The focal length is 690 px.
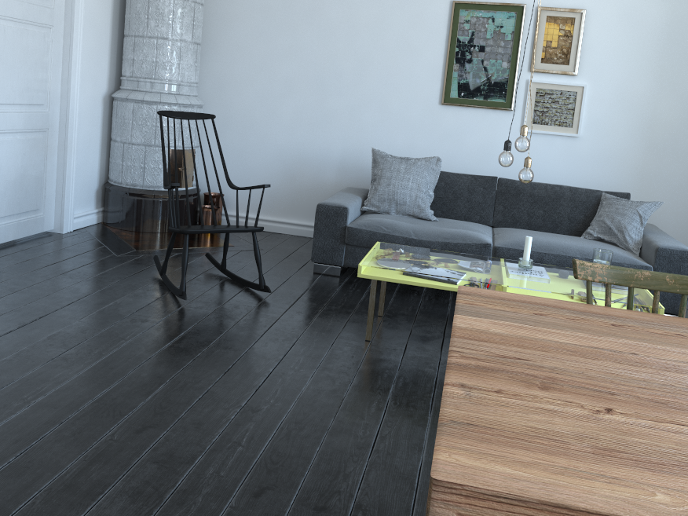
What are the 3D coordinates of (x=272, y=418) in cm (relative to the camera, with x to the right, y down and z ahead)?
(-26, 58, 263)

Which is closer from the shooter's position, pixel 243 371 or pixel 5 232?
pixel 243 371

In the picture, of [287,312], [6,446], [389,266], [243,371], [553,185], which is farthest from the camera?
[389,266]

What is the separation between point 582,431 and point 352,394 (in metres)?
1.83

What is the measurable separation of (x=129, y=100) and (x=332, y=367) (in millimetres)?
3114

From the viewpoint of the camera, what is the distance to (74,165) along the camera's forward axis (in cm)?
509

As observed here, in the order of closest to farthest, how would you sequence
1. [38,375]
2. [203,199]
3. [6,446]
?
[6,446]
[38,375]
[203,199]

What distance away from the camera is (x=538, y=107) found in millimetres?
5278

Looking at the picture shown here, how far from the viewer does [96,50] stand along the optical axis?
5147 mm

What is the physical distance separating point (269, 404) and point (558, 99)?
363 centimetres

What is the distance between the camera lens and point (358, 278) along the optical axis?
4.70 meters

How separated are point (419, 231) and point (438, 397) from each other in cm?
180

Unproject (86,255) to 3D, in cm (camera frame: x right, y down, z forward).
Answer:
(-170, -2, 458)

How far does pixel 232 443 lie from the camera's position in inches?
95.5

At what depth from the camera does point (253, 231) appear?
4022 mm

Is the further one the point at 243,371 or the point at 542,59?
the point at 542,59

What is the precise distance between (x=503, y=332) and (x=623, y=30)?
432 cm

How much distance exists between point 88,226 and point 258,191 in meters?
1.39

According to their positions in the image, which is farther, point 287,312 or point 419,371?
point 287,312

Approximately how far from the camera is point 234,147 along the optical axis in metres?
5.83

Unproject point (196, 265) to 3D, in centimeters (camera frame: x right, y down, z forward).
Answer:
(-97, 5, 461)

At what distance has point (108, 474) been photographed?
2.17m

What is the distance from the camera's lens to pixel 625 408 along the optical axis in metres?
1.22
